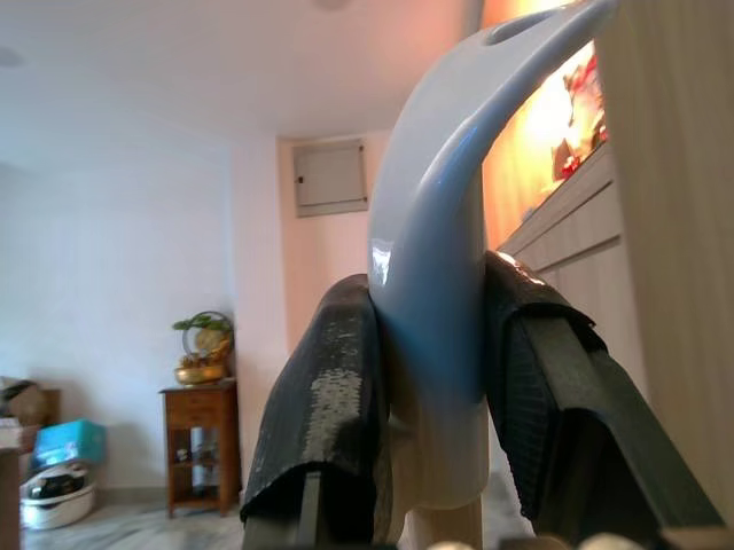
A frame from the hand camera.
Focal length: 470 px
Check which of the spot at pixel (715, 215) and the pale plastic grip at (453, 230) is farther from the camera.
The spot at pixel (715, 215)
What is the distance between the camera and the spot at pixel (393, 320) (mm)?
76mm
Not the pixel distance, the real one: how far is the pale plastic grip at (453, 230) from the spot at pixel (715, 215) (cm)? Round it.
87cm
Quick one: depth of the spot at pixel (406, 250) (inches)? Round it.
3in
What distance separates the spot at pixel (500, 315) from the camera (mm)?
71mm
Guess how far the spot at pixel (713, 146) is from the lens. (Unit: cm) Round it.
75cm
